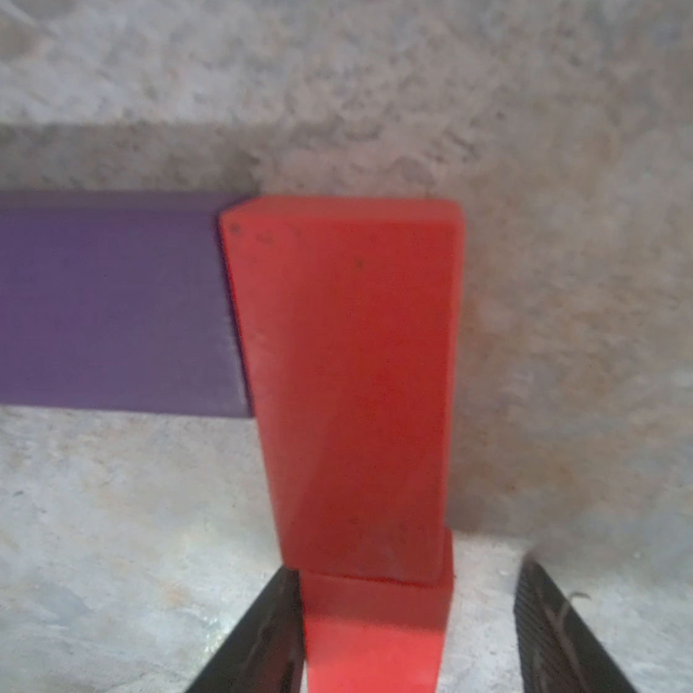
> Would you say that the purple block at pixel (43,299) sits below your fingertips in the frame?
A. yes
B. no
B.
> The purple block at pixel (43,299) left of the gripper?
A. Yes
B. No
A.
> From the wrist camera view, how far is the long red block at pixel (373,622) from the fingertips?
1.3 centimetres
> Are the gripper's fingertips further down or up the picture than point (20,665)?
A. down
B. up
B.
